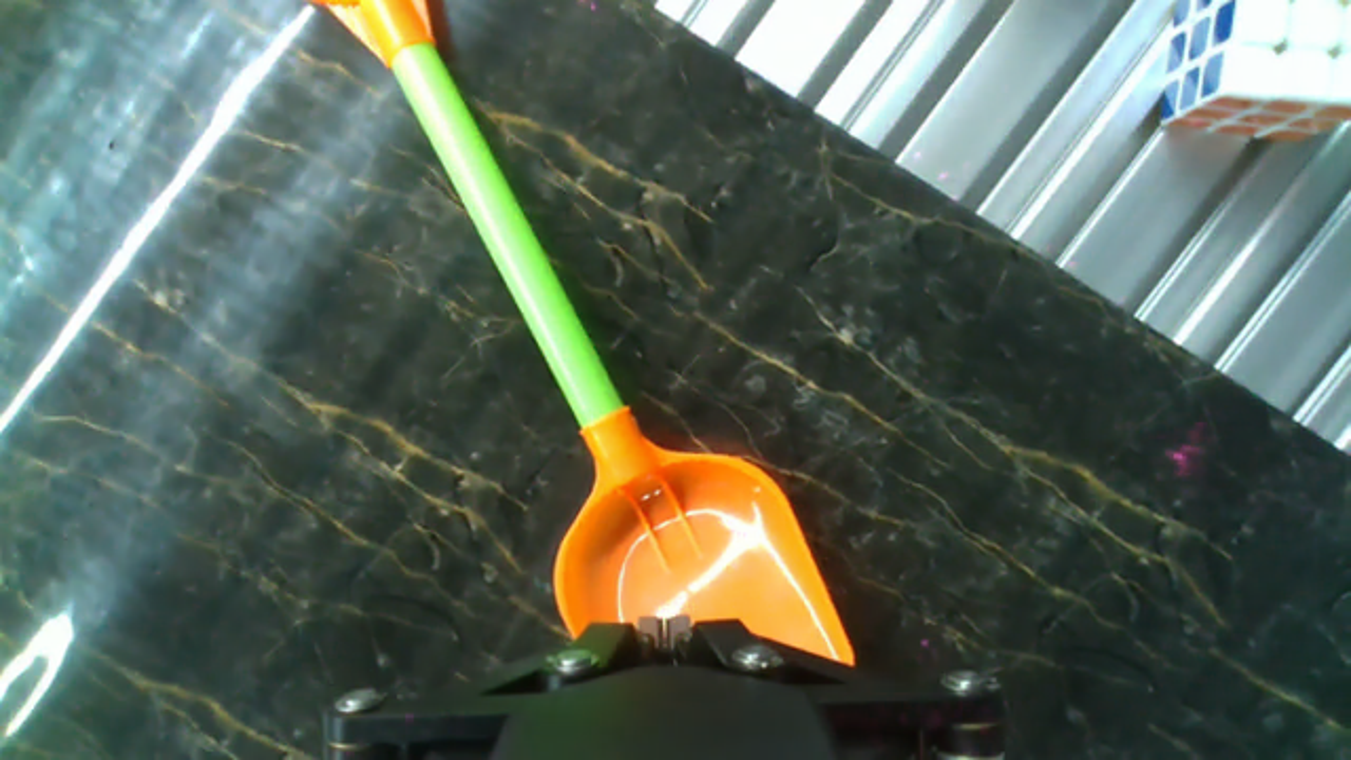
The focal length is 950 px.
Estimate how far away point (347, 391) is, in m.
0.416
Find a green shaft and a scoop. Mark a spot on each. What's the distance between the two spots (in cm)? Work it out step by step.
Green shaft: at (419, 70), depth ≈ 38.7 cm
Scoop: at (682, 541), depth ≈ 40.8 cm
Gap across the image ≈ 22.2 cm
Depth gap = 40.8 - 38.7 = 2.1 cm
Distance = √(gap across the image² + depth gap²) = √(22.2² + 2.1²) = 22.3 cm
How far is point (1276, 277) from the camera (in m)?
0.396
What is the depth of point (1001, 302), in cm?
40.0
